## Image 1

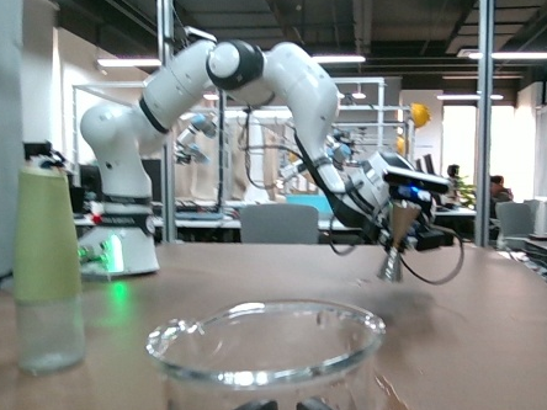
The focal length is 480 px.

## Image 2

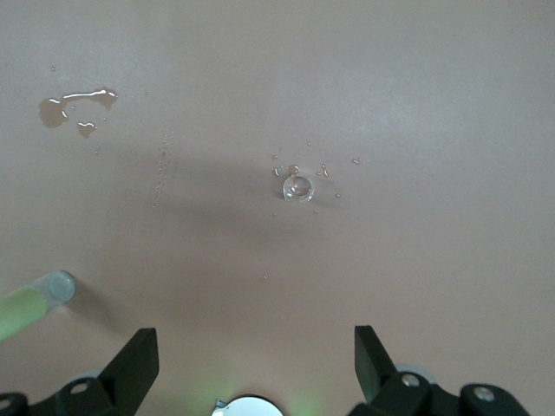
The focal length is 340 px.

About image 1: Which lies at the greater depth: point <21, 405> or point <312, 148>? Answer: Point <312, 148>.
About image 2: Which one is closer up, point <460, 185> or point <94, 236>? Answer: Point <460, 185>.
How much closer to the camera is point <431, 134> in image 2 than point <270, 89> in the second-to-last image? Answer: 17.5 inches.
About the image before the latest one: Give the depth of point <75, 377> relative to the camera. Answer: 22.0 inches.
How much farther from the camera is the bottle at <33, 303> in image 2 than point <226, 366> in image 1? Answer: 19.5 inches.
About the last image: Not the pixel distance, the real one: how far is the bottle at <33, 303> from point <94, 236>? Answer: 6.3 inches.
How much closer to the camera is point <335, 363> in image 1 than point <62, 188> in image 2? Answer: 23.0 inches.
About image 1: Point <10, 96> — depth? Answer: 76.9 inches.
